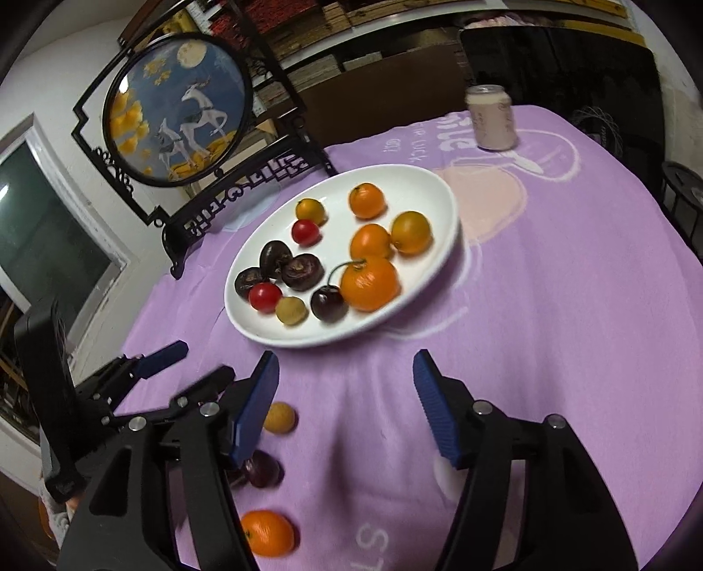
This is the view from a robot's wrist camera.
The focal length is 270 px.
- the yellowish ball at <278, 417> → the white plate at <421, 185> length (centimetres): 25.8
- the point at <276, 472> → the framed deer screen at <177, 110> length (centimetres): 53.8
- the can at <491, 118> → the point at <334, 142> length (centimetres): 92.4
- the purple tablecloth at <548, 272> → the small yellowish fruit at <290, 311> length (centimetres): 21.3
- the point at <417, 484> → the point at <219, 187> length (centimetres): 54.0
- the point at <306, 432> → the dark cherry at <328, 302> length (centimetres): 10.0
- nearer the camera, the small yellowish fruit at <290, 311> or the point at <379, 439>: point at <379, 439>
